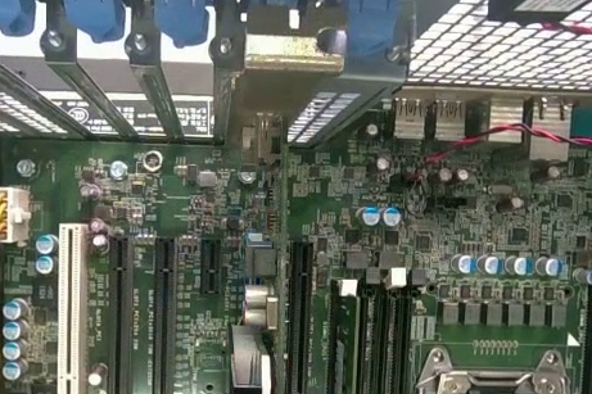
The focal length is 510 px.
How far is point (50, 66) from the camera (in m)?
0.125
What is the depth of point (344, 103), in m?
0.148
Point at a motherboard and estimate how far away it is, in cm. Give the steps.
Pixel: (438, 265)
Edge pixels: (6, 279), (586, 318)
Span in the image = sqrt((586 - 6)**2 + (318 - 279)**2) = 581 px
Real span ~ 27.4 cm
Distance = focal length * real span / span in the image = 510 * 27.4 / 581 = 24.1 cm
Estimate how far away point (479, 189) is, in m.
0.235
